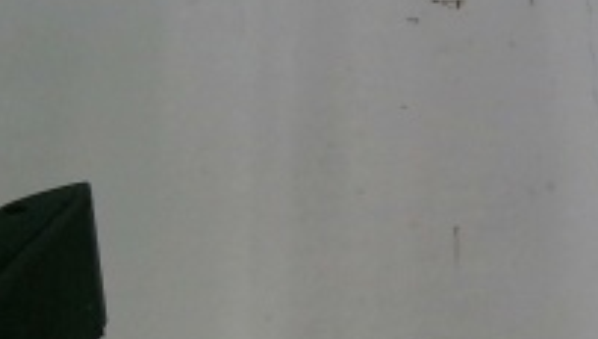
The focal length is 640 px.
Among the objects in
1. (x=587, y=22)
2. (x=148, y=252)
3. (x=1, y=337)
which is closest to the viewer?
(x=1, y=337)

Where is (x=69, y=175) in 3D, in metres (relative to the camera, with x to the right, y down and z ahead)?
(-0.084, 0.002, 0.240)

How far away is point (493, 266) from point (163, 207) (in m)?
0.128

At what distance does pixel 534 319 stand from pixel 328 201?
9.3 centimetres

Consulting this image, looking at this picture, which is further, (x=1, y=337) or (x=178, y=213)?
(x=178, y=213)

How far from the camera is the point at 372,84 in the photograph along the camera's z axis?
0.251 meters

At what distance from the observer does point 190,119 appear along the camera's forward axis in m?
0.245

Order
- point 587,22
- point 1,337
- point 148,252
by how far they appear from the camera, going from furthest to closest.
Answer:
point 587,22, point 148,252, point 1,337

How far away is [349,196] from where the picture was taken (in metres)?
0.245

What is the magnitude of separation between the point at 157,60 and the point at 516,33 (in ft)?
0.471

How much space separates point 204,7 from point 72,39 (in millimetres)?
51

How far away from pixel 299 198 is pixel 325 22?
70 mm

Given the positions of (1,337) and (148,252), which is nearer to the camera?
(1,337)

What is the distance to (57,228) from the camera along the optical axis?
0.084 meters

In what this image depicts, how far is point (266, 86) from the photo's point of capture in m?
0.248

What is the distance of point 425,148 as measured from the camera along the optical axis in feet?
0.817

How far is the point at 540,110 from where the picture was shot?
25.4 centimetres

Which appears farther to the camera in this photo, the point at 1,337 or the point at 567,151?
the point at 567,151

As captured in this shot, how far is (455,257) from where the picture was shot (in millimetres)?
245

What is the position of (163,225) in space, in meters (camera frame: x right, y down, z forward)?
(-0.049, 0.021, 0.240)

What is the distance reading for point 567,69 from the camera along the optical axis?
0.256 m

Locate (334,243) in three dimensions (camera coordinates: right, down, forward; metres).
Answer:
(0.014, 0.028, 0.243)

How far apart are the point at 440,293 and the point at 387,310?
0.071 feet
